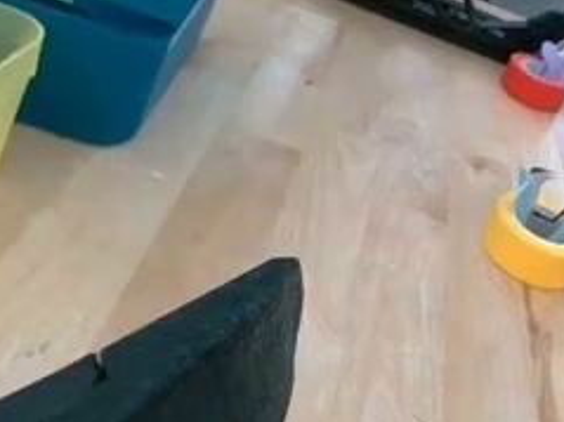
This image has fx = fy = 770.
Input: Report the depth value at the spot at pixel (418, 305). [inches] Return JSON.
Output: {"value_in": 14.9}
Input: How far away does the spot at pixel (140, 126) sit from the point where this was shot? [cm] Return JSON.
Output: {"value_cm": 43.7}
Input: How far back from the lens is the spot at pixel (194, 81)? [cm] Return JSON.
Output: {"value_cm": 49.7}
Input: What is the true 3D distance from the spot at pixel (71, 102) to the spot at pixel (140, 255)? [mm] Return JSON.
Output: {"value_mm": 89}
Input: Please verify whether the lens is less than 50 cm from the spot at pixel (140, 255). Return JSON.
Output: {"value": true}
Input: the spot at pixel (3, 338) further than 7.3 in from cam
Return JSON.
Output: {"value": true}
